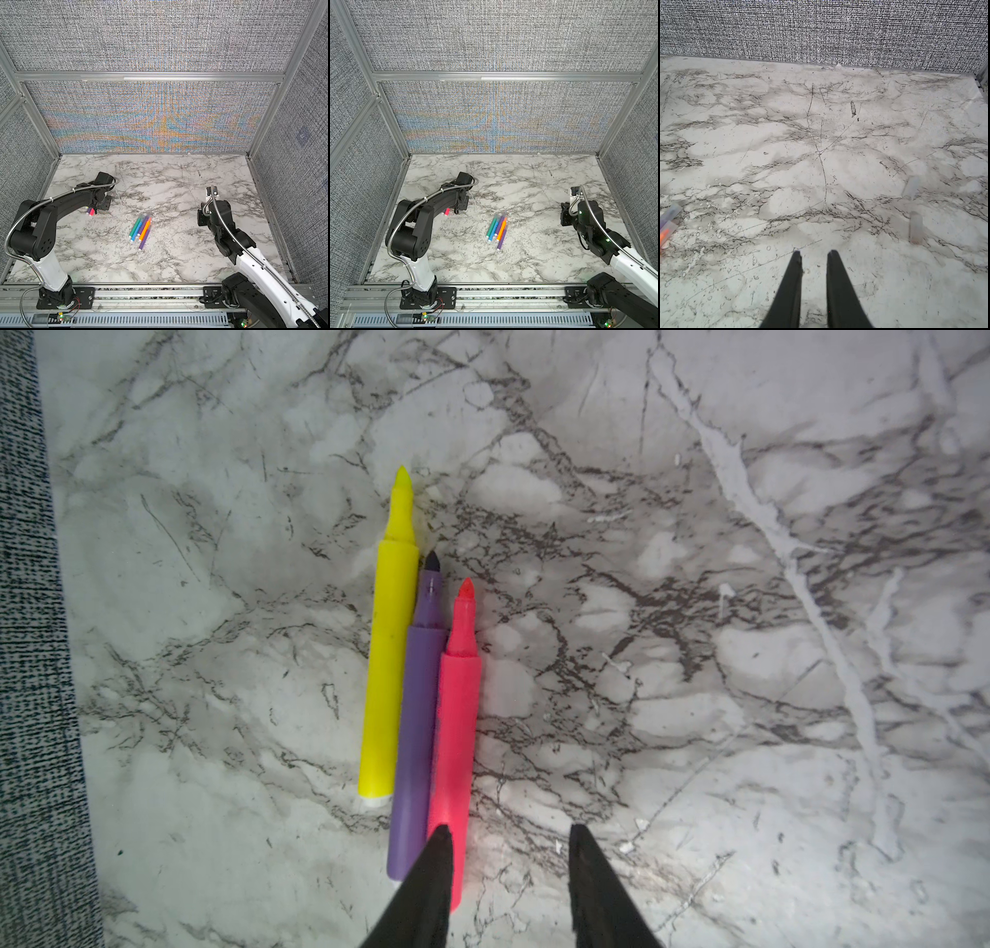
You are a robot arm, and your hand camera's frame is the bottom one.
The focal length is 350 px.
### Is the pink pen located at (455,726) sitting left or right of the fingertips?
left

### The pink pen located at (455,726) relative to the end effector axis, up/down, as seen from the wrist camera (mm)?
up: 6 mm

### How much farther forward along the approach axis is the pink pen located at (455,726) than the fingertips (mm)?
~38 mm

